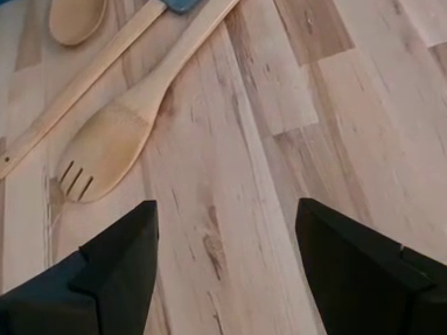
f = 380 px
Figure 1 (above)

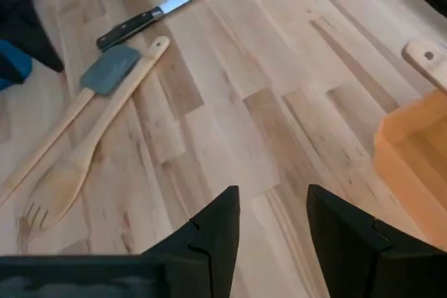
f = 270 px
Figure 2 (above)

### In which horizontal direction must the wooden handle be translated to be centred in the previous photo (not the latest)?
Right

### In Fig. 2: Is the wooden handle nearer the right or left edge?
Right

